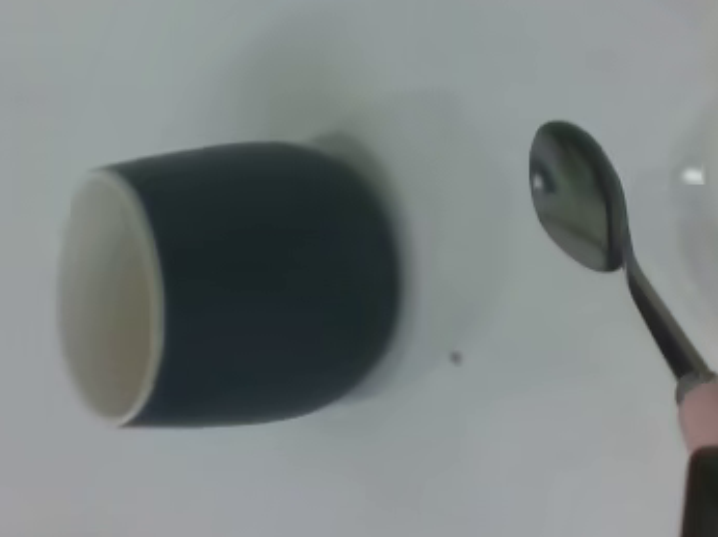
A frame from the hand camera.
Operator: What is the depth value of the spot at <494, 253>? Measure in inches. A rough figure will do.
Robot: 15 in
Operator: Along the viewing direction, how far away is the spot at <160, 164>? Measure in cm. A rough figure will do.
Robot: 39 cm
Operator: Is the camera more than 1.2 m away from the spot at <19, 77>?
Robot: no
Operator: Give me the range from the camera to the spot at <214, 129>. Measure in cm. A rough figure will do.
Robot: 50 cm
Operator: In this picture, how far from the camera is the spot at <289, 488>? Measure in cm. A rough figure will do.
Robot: 47 cm
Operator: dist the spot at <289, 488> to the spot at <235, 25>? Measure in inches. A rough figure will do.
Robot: 7 in
